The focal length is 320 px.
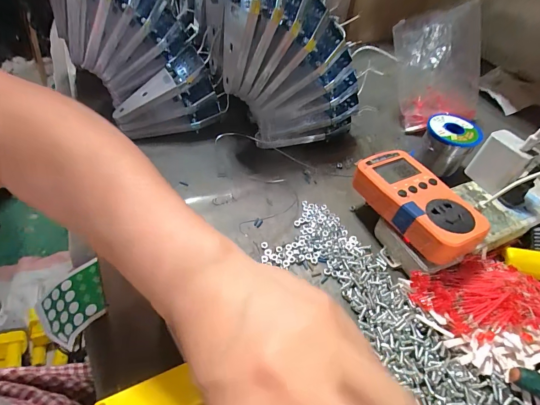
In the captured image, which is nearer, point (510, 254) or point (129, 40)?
point (510, 254)

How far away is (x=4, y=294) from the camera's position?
102.8 centimetres

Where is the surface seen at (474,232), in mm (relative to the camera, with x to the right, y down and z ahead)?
(176, 26, 275)

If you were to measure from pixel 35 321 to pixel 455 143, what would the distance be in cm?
113.3

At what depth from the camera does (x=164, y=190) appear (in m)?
0.191

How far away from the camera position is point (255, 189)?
15.31 inches

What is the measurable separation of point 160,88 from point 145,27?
8.3cm

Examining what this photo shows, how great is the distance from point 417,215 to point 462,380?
135mm

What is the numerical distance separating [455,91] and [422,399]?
447 millimetres

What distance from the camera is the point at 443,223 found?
0.284 meters

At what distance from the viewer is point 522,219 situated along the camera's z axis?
34.5cm

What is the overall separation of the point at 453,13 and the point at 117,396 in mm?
553

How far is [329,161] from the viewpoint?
0.425m

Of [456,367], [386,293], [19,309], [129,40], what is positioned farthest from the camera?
[19,309]

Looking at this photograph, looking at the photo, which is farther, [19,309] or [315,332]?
[19,309]

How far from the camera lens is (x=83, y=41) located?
414 millimetres

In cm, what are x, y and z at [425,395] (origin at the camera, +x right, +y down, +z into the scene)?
(12.1, 14.9, 24.6)

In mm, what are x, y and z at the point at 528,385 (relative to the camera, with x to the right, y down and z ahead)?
(201, 142, 247)

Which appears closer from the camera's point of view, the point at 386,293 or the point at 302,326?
the point at 302,326

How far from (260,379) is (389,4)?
790 mm

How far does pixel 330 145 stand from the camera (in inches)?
17.74

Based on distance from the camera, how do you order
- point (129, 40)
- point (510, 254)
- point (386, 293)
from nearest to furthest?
point (386, 293) < point (510, 254) < point (129, 40)

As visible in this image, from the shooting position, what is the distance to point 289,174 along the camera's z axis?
40.5 cm
